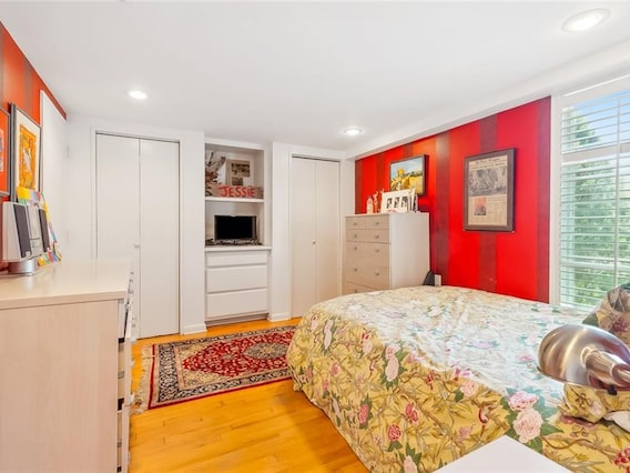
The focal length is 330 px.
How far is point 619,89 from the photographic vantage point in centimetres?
201

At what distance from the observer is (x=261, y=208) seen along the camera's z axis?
4456 millimetres

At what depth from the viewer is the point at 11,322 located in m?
1.12

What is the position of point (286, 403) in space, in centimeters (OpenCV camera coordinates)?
(-19, 114, 224)

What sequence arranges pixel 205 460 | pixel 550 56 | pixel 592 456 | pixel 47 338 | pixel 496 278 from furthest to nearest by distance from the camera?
pixel 496 278, pixel 550 56, pixel 205 460, pixel 47 338, pixel 592 456

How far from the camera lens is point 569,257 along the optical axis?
7.52 feet

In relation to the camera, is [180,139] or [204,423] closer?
[204,423]

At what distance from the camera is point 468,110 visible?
276cm

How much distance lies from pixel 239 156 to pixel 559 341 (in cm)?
444

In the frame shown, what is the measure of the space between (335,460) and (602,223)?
2206 millimetres

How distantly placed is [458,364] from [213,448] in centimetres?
138

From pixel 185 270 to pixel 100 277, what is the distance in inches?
85.6

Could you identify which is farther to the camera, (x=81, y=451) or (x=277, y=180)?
(x=277, y=180)

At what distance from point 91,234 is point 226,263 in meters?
1.39

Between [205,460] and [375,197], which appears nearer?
[205,460]

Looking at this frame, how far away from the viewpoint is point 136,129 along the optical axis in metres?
3.45

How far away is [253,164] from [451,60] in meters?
3.09

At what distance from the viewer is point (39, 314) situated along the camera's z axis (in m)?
1.16

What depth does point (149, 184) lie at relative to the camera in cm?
358

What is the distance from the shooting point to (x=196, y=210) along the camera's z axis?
3752mm

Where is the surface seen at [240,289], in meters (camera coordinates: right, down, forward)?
(-0.92, 0.65, 4.04)

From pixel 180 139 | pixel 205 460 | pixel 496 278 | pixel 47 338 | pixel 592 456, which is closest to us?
pixel 592 456

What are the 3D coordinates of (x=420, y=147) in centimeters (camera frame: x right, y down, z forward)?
(114, -96, 350)
